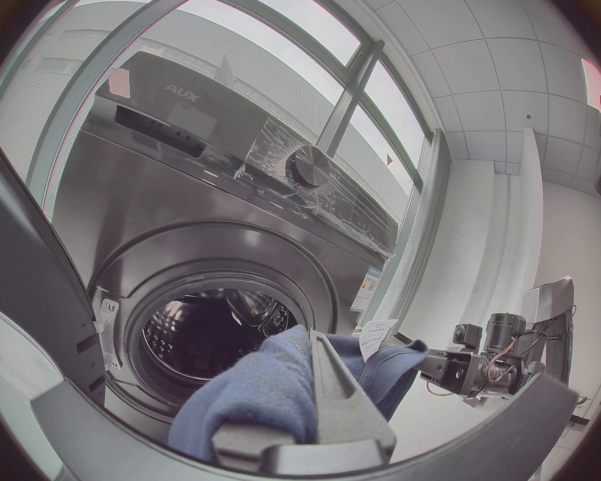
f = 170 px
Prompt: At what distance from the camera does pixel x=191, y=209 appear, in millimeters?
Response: About 172 millimeters

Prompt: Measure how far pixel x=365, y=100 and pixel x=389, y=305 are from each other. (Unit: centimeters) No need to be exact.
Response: About 199 centimeters

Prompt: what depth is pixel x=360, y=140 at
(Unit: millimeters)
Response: About 1269 millimeters

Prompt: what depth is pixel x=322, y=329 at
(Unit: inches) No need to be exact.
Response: About 13 inches

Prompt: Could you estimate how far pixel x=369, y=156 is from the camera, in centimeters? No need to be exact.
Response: About 137 centimeters

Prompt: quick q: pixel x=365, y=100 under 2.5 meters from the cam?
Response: Yes

